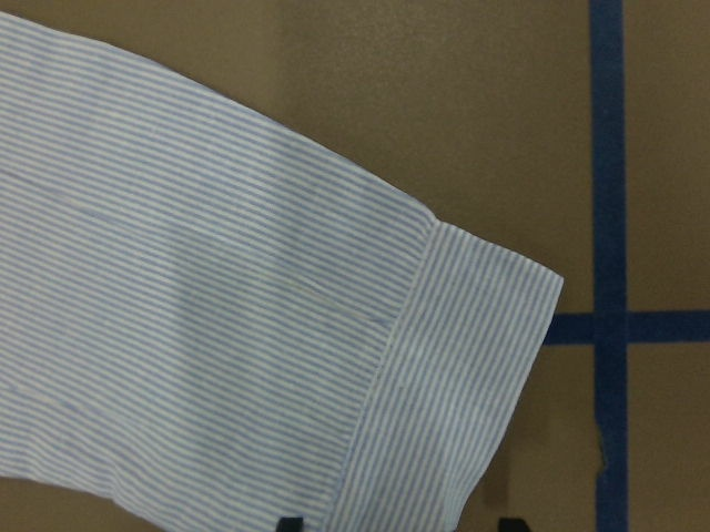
### How far off is the point at x=407, y=439 from the point at x=28, y=500? Measure in mm.
The distance is about 132 mm.

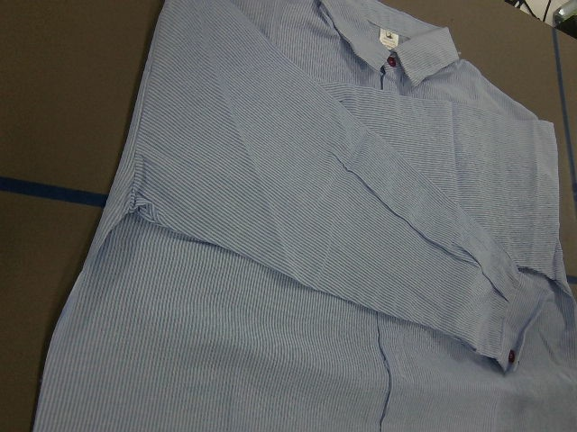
### How far off is the point at x=388, y=348 from the point at x=463, y=296? Measure in mm.
The distance is about 112 mm.

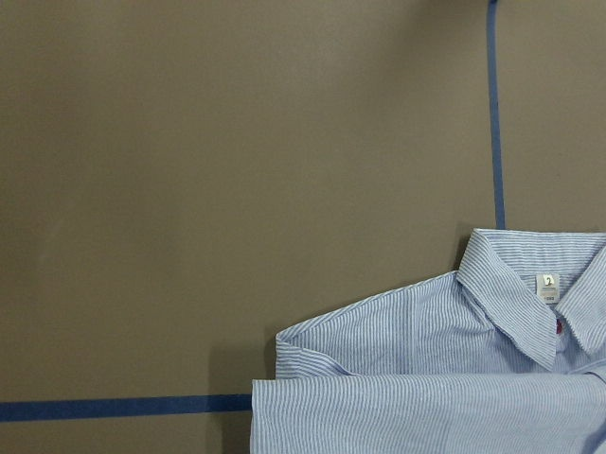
### How far off is the point at x=44, y=113 from the point at x=245, y=148? Measure in mm.
The distance is about 119 mm.

